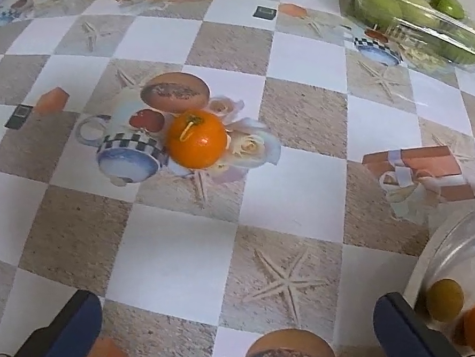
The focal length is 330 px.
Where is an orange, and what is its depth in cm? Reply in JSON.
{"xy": [197, 134], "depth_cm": 18.8}
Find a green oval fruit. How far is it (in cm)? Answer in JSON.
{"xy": [444, 4], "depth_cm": 29.5}
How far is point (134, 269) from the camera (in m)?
0.183
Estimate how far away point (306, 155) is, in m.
0.222
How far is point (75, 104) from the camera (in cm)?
23.2
